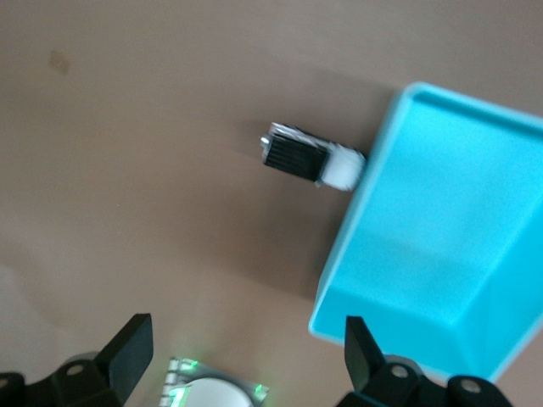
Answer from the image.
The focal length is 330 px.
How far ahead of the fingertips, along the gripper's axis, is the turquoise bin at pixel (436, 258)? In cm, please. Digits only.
30
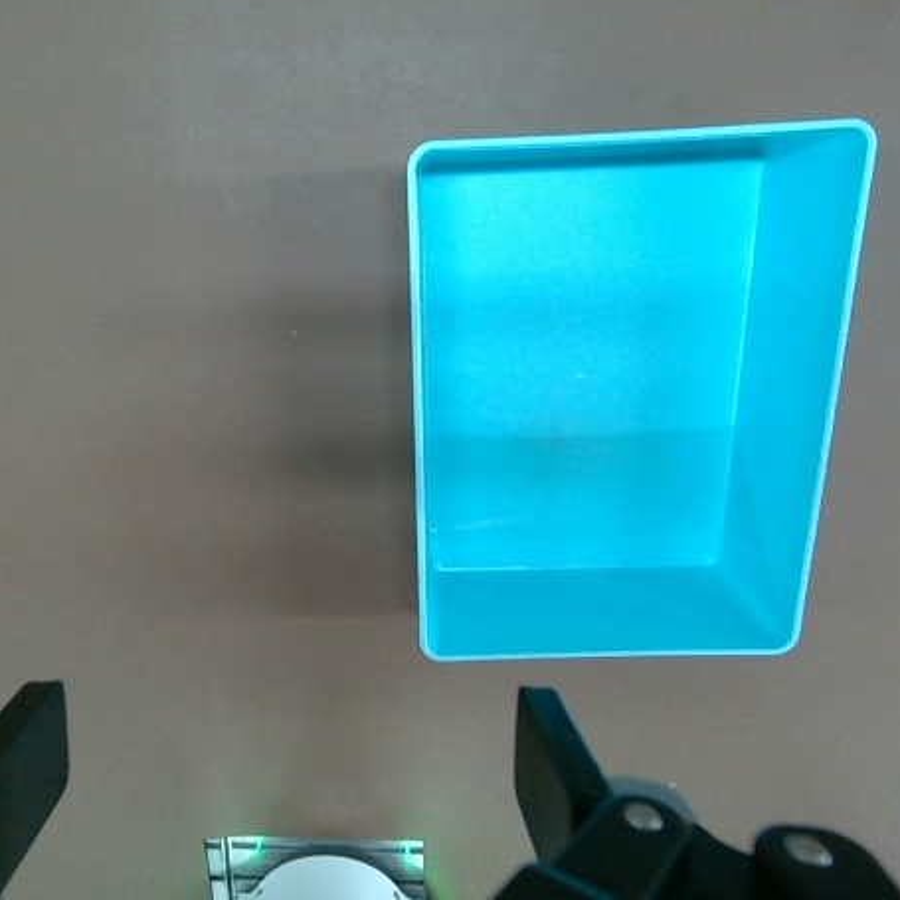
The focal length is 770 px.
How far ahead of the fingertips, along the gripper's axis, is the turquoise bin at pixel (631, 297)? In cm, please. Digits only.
37
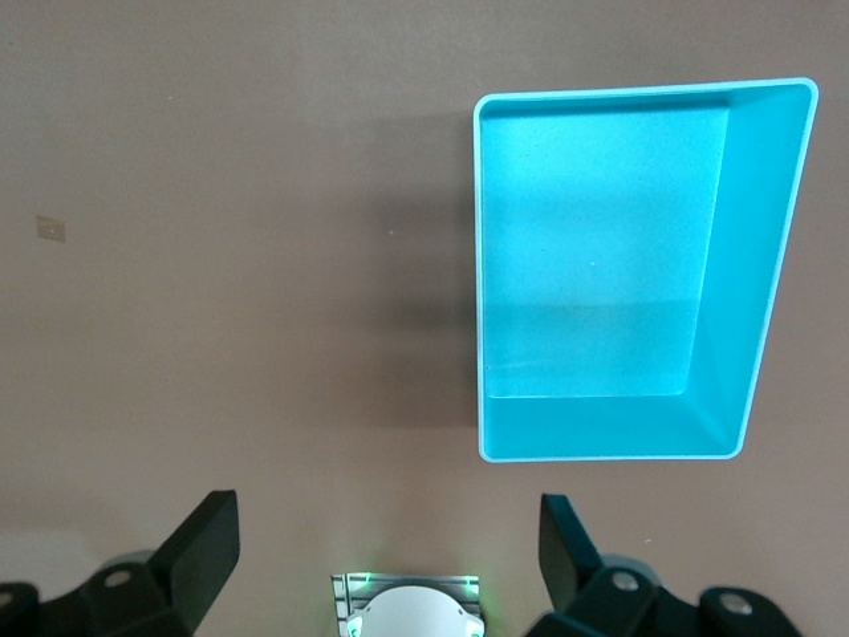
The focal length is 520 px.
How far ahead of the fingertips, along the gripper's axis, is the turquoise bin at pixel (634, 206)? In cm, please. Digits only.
34
